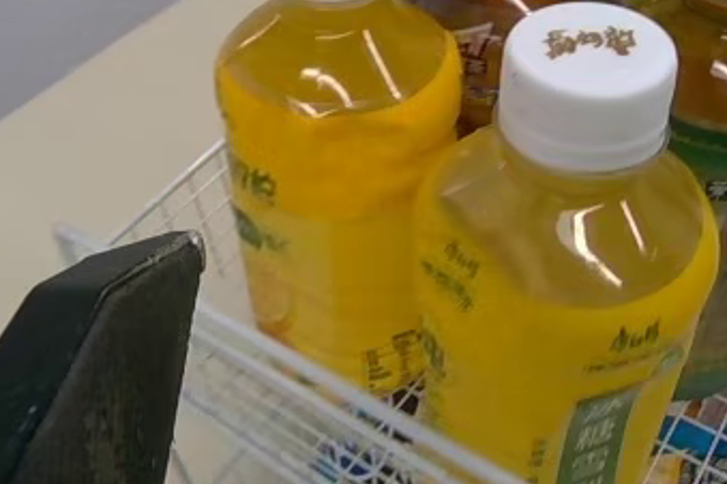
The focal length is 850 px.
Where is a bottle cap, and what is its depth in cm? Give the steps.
Location: (586, 80)
Edge pixels: (502, 77), (673, 98)
Span in the image = √((673 - 502)² + (98 - 77)²) = 172 px
Actual span ≈ 3.1 cm
Distance = focal length · actual span / span in the image = 850 · 3.1 / 172 = 15.3 cm
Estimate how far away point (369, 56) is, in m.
0.197
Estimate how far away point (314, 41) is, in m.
0.195
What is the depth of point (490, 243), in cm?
16.6
